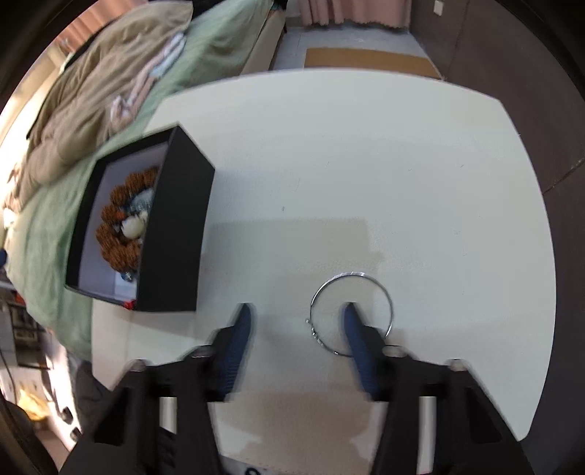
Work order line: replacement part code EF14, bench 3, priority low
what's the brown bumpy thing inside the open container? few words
a beaded bracelet

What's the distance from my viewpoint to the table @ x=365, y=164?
Approx. 14.9 centimeters

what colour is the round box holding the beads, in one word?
Rectangular

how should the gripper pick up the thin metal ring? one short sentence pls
Pinch the wire gently so it doesn't bend.

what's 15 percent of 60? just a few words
it's nine

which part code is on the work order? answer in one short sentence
The part code is EF14.

